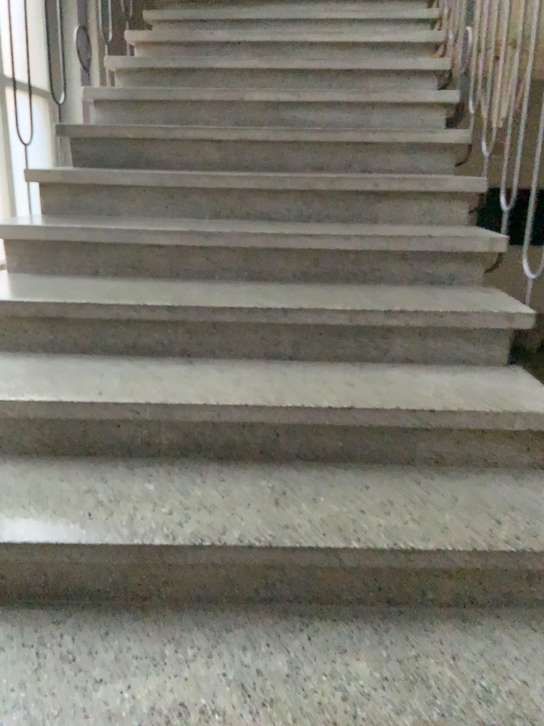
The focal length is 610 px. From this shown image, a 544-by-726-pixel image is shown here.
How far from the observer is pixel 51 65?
2393mm

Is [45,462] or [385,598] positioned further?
[45,462]

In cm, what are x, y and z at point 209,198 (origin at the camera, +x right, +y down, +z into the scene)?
(-22, -57, 220)

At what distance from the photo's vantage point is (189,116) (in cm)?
259

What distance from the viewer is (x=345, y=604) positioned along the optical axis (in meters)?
1.23

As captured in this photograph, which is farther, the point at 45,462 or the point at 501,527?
the point at 45,462

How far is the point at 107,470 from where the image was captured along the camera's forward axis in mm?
1405

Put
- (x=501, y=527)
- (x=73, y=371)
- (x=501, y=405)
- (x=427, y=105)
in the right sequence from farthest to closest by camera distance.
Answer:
(x=427, y=105) → (x=73, y=371) → (x=501, y=405) → (x=501, y=527)

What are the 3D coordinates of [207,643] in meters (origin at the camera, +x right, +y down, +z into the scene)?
(-0.12, 0.53, 1.11)

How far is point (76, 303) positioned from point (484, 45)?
5.71 ft

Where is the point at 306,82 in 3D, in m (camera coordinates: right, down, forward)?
(0.16, -1.25, 2.79)

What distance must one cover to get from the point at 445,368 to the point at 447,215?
0.72 metres

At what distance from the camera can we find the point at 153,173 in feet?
7.44

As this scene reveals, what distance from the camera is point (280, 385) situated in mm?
1496

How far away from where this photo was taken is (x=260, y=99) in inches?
106

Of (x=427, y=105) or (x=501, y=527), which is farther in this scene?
(x=427, y=105)

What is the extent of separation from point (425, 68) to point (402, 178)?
925 millimetres

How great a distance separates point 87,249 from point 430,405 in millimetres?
1188

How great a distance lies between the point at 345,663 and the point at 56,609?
0.57m

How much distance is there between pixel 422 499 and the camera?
1.31 m

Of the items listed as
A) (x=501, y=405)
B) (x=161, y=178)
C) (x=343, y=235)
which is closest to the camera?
(x=501, y=405)

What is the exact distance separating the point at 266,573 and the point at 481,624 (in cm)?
43

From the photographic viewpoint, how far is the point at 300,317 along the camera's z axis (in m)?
1.65
